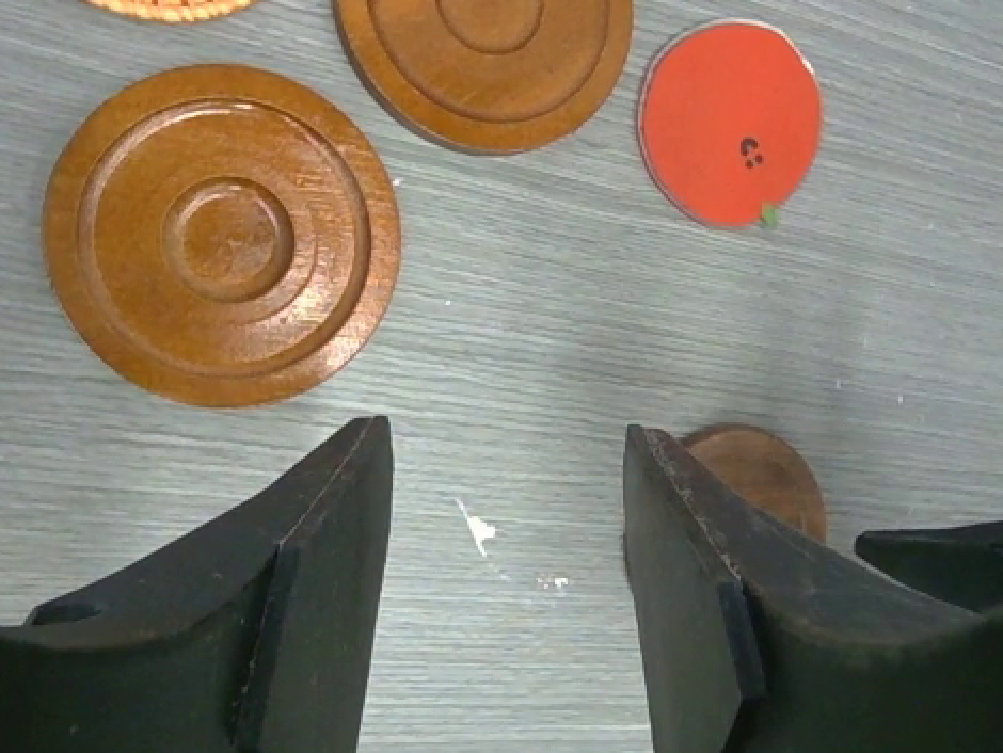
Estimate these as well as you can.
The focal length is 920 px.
Prompt: Quick check: the brown coaster at (223,229) wider than 7 cm? (yes/no)
Response: Yes.

Prompt: How far from the camera would you say the thicker brown disc at (750,457) is (cm)? No need to be exact.
Response: Approximately 37 cm.

